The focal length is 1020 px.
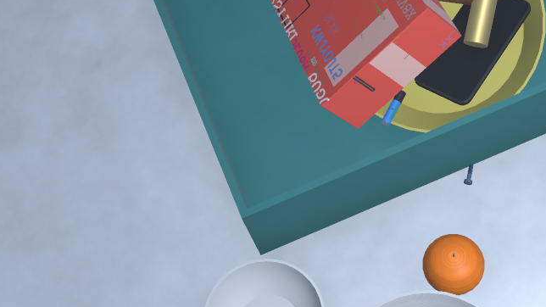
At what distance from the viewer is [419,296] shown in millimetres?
1045

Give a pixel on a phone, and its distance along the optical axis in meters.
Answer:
(471,61), 1.113 meters

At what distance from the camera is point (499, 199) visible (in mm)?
1132

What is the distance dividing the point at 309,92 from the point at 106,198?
270 mm

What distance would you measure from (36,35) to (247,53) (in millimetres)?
280

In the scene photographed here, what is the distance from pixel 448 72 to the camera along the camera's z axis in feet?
3.658

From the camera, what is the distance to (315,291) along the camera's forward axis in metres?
1.085

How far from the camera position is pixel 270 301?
44.13 inches

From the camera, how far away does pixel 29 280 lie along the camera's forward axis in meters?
1.179

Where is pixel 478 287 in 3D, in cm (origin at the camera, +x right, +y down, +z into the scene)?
(22.2, 14.5, 109.6)

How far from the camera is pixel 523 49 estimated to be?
114.5 centimetres

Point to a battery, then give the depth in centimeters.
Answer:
(393, 108), 114.8 centimeters

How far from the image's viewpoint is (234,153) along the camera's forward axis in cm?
120.1

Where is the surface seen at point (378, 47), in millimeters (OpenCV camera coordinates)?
(105, -105, 1010)
